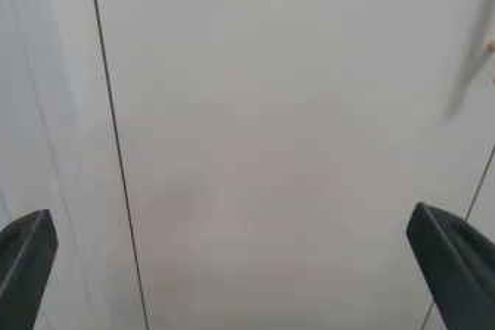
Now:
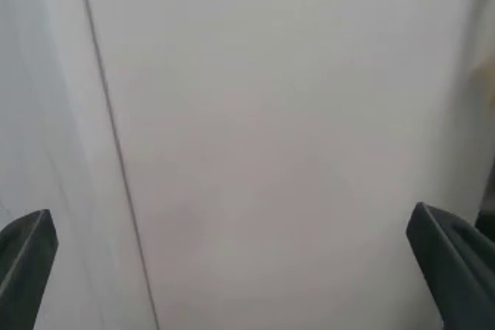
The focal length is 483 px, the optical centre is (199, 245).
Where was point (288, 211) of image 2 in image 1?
[282, 185]
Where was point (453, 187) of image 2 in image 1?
[453, 173]
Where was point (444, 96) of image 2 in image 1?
[451, 73]
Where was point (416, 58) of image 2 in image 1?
[426, 31]
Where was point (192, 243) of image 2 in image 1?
[182, 215]
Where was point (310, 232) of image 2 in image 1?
[303, 208]
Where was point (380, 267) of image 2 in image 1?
[372, 247]
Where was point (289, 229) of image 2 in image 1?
[283, 204]
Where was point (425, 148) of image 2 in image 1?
[427, 126]
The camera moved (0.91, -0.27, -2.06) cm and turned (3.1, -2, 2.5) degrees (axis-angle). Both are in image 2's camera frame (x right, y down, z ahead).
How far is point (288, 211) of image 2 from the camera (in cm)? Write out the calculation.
Same point in image 1: (282, 185)
Lens distortion: small
Without the rotation = (282, 185) rotated by (-3.1, 2, -2.5) degrees = (297, 207)
Parallax in x = 297 − 288 = 9 px, too small to triangulate
Depth ≈ 64.3 cm
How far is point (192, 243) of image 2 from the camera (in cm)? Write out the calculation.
Same point in image 1: (182, 215)
Lens distortion: small
Without the rotation = (182, 215) rotated by (-3.1, 2, -2.5) degrees = (198, 242)
Parallax in x = 198 − 192 = 6 px, too small to triangulate
Depth ≈ 67.2 cm
